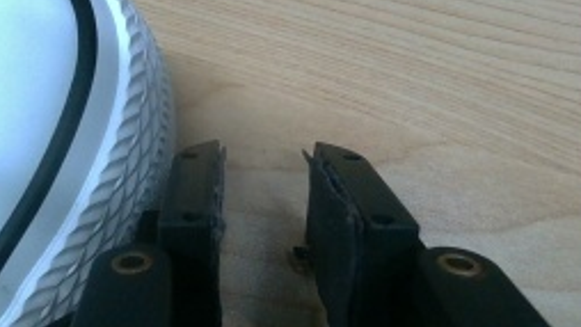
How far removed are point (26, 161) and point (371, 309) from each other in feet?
0.187

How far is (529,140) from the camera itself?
0.137 metres

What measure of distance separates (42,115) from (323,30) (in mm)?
94

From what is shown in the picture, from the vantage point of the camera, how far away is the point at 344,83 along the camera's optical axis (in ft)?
0.453

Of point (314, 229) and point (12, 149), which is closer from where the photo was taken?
point (12, 149)

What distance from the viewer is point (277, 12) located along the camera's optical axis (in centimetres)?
14.8

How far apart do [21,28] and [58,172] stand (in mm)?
25

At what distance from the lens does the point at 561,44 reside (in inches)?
6.10

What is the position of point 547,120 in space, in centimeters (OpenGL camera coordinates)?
(6.6, 1.1, -14.1)

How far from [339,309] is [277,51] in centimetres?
8.2

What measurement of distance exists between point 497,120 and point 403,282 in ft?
0.250

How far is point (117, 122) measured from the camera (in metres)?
0.077

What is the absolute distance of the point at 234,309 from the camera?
0.343 ft

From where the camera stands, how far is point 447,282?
70 mm

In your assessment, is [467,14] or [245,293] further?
[467,14]

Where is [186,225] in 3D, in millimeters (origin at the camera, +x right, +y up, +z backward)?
(-15, -9, -70)

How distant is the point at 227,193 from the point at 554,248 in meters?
0.076

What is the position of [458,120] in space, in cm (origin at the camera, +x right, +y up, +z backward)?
(4.3, 1.1, -13.7)

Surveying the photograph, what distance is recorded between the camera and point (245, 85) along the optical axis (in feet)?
0.437

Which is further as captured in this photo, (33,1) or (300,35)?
(300,35)

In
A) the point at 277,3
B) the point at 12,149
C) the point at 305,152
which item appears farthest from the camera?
the point at 277,3

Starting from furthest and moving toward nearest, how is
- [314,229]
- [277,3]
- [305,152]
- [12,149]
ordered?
[277,3] > [305,152] > [314,229] > [12,149]

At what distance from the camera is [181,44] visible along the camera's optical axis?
0.451ft
